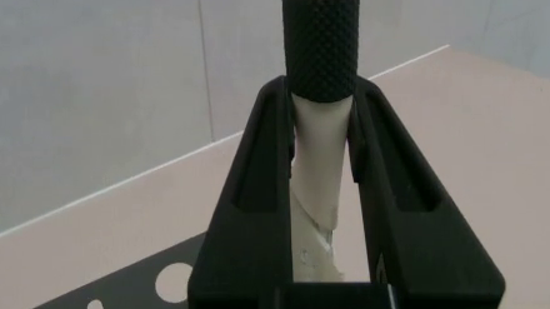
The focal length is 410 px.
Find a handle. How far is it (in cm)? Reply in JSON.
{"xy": [318, 35], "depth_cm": 9.1}
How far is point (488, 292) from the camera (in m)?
0.059
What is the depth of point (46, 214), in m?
0.421
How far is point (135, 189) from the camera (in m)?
0.456
